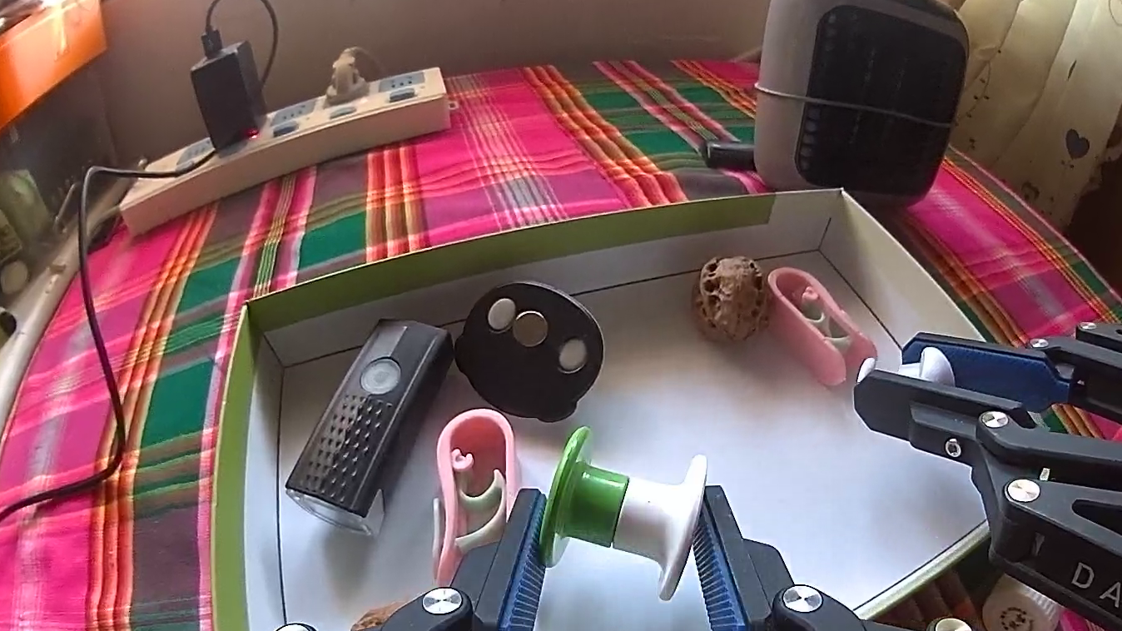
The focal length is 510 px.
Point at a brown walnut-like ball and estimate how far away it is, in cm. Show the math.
Position in the image: (732, 306)
Endpoints: (728, 258), (732, 341)
Size in pixels = √((732 - 728)² + (341 - 258)²) = 83 px
Physical size ≈ 2.8 cm
Depth = focal length × physical size / size in pixels = 510 × 2.8 / 83 = 17.2 cm
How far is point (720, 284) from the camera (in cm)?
16.9
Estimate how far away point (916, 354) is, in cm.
14.8
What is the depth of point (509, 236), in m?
0.163
